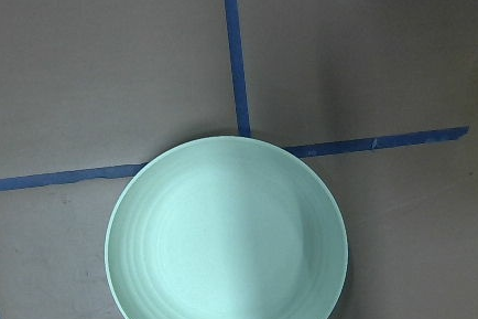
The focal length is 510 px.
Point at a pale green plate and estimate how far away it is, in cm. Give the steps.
Location: (225, 245)
Opposite edges: (105, 253), (347, 253)
Size in the image = 347 - 105 = 242 px
Physical size ≈ 20.0 cm
Depth = focal length × physical size / size in the image = 510 × 20.0 / 242 = 42.1 cm
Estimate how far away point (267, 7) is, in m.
0.409
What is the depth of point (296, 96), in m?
0.423
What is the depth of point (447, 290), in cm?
45.7
